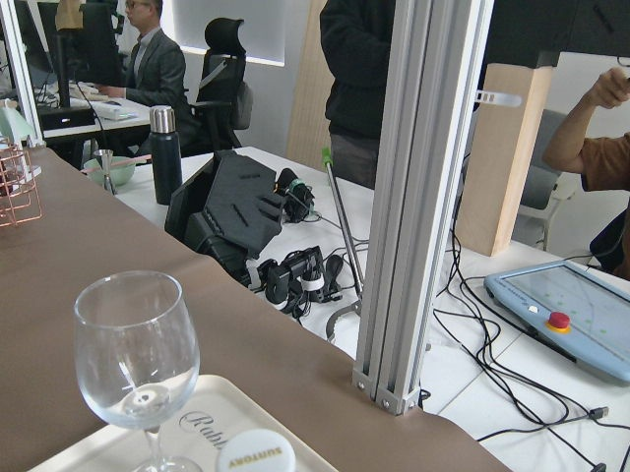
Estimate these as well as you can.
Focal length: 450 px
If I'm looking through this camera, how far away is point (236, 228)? ~0.840 meters.
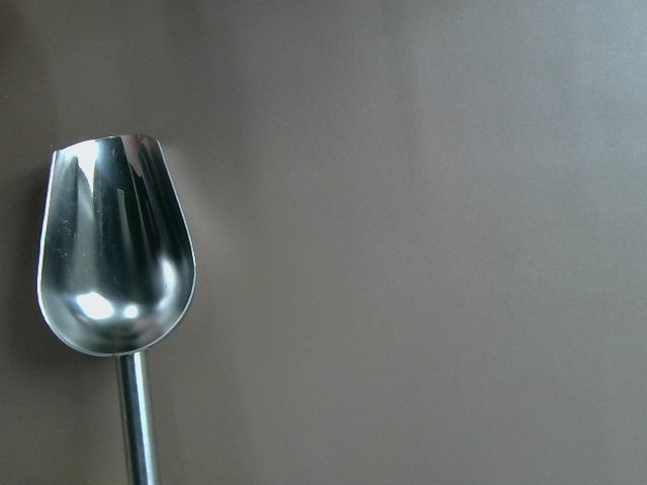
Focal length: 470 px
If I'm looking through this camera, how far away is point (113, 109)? ~0.325 meters.
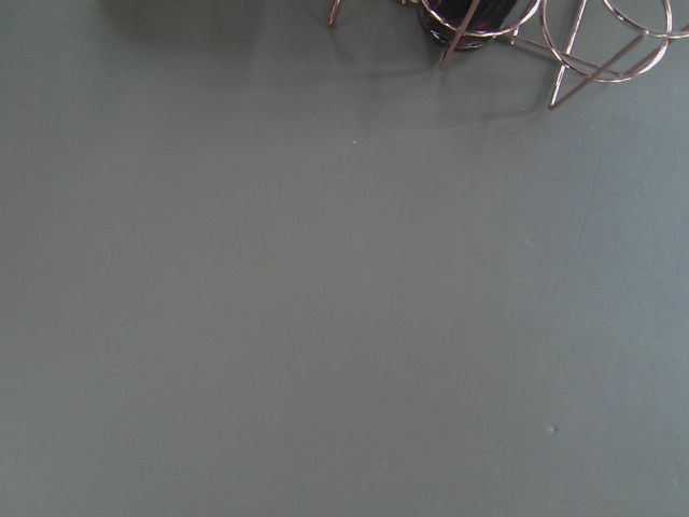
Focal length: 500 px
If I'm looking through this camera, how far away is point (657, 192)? ~0.382 meters.
